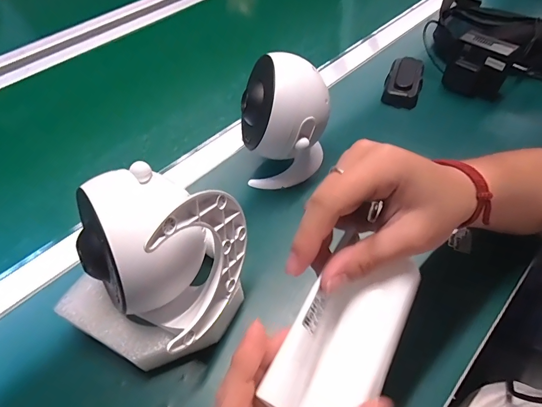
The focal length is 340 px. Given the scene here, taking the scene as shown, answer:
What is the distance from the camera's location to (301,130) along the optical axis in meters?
0.37

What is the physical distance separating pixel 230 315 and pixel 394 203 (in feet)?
0.67

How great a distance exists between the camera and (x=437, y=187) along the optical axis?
0.20 meters

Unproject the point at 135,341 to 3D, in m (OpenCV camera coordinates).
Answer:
(-0.113, 0.114, 0.286)

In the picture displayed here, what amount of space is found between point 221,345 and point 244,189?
0.19 meters

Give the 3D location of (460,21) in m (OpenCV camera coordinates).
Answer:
(0.320, -0.306, 0.581)

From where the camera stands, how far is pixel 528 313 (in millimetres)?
801

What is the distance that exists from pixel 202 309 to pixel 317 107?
0.23m

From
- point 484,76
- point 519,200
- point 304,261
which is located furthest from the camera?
point 484,76

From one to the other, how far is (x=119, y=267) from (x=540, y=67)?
0.63 meters

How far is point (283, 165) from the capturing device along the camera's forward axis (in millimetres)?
427

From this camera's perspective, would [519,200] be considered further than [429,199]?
Yes

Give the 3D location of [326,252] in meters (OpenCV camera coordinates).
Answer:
(0.033, 0.029, 0.202)

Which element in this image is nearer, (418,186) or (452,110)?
(418,186)

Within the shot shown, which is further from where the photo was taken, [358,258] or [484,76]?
[484,76]

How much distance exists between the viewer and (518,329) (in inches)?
32.89

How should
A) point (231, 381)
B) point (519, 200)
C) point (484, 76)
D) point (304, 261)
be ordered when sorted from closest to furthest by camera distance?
1. point (231, 381)
2. point (304, 261)
3. point (519, 200)
4. point (484, 76)

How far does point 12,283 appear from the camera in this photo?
35.3 centimetres

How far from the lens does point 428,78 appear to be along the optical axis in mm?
528

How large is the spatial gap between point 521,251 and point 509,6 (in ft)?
1.82

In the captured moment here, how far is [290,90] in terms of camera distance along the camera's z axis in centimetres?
35.5

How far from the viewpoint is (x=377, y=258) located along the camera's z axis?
0.606 ft

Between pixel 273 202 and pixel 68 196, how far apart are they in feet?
0.85
